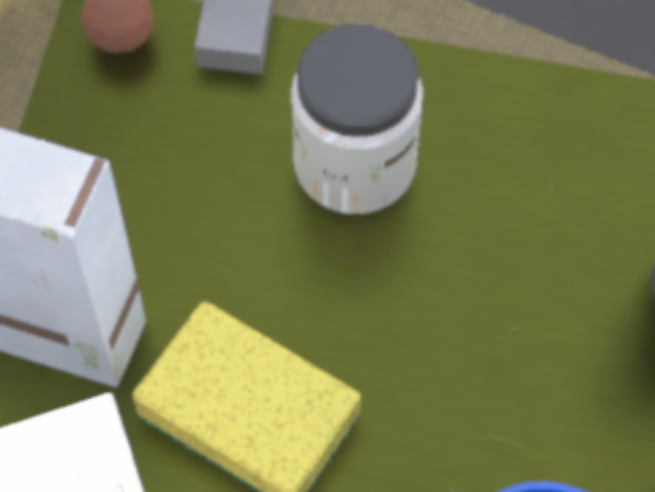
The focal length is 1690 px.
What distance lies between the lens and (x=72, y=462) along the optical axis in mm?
558

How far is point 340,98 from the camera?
85.1cm

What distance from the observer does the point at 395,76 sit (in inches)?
33.74

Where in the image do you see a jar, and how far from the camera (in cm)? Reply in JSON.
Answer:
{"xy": [356, 118], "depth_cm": 84.6}

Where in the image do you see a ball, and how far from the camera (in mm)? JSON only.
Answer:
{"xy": [116, 17], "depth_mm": 945}

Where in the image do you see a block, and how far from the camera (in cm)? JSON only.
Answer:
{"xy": [236, 13], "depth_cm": 96.6}

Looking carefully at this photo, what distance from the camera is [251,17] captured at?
3.166 feet

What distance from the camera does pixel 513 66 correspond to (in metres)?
0.974

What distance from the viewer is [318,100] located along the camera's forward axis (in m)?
0.851

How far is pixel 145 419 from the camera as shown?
872 millimetres
